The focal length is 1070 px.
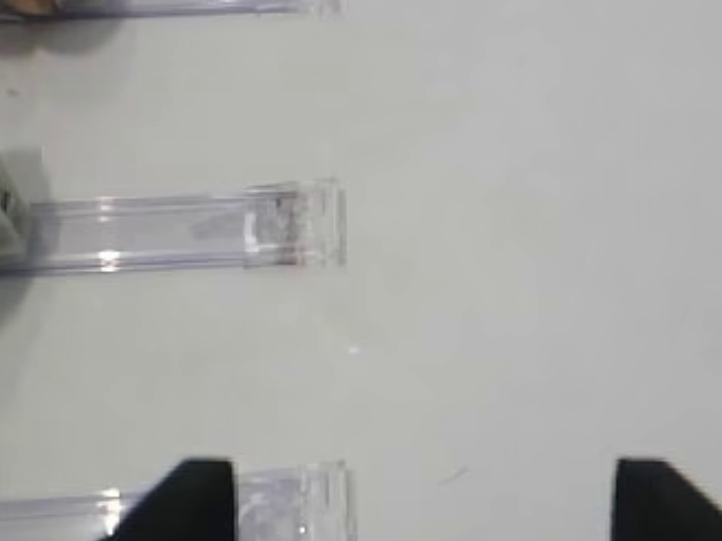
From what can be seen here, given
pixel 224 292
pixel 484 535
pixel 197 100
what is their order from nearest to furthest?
pixel 484 535, pixel 224 292, pixel 197 100

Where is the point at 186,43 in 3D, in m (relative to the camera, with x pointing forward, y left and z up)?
(0.463, 0.073, 0.095)

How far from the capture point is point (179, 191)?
409 millimetres

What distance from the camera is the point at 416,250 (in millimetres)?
389

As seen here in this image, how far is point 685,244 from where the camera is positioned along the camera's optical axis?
15.40 inches

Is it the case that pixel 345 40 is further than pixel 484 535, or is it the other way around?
pixel 345 40

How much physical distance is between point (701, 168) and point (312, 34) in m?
0.173

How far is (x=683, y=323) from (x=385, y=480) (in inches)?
4.76

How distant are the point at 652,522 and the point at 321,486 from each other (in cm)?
23.1

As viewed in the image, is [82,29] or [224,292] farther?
[82,29]

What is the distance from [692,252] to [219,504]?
0.314 m

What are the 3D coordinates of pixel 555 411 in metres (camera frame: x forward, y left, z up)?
(0.344, -0.063, -0.046)

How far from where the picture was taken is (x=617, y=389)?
0.350 metres

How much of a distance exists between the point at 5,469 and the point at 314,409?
0.094 metres

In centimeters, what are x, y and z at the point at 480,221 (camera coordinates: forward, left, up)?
(39.8, -4.4, 1.8)

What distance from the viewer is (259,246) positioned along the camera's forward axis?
39.1 centimetres

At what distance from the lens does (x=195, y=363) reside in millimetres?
358

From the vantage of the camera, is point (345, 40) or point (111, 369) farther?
point (345, 40)

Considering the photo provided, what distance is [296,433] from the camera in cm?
33.9

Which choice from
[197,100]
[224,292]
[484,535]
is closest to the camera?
[484,535]

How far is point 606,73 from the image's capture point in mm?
451

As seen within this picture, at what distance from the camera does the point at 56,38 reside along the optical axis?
1.510ft

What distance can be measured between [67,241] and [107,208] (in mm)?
20
